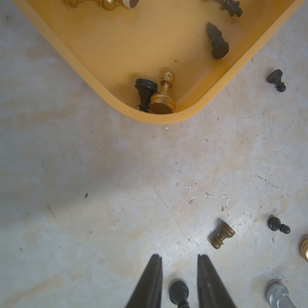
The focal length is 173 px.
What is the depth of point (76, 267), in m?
0.160
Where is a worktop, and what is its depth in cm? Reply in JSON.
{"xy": [29, 187], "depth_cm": 15.0}
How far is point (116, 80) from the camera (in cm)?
16.2
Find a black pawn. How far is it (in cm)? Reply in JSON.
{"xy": [179, 291], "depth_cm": 17.7}
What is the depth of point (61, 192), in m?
0.156
